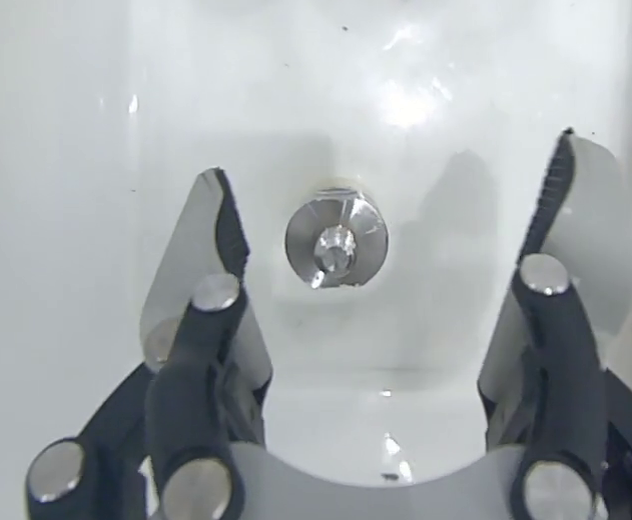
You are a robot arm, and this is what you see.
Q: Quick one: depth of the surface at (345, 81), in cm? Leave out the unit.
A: 15.2
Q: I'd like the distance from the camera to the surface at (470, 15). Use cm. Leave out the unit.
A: 14.3
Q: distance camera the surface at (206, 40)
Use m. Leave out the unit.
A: 0.152
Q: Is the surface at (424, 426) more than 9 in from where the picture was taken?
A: no
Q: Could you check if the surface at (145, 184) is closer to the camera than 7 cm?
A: no
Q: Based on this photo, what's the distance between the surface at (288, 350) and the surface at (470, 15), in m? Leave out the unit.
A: 0.130
